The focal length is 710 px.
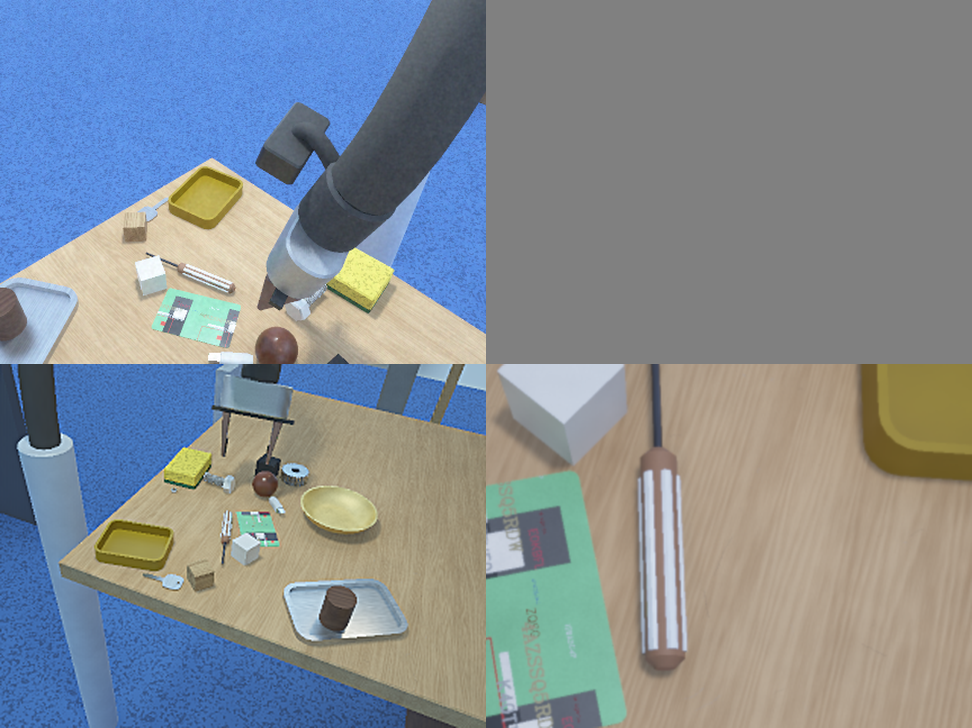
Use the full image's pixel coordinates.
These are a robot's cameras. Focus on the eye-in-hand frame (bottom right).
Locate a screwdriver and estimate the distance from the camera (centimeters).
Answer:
(661, 543), 22.1 centimeters

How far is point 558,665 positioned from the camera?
21.6 centimetres

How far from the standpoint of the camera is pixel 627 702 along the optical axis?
215mm

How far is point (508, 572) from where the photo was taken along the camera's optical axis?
0.738 ft

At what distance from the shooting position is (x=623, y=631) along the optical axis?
8.77 inches

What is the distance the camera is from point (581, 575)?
227mm

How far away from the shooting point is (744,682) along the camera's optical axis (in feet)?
0.725

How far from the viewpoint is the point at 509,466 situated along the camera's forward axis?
0.239 meters

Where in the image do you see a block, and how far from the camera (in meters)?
(565, 389), 0.220 meters

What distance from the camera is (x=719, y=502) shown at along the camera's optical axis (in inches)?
9.53

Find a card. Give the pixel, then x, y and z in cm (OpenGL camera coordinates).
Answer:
(516, 615), at (-6.7, -2.2, -22.0)
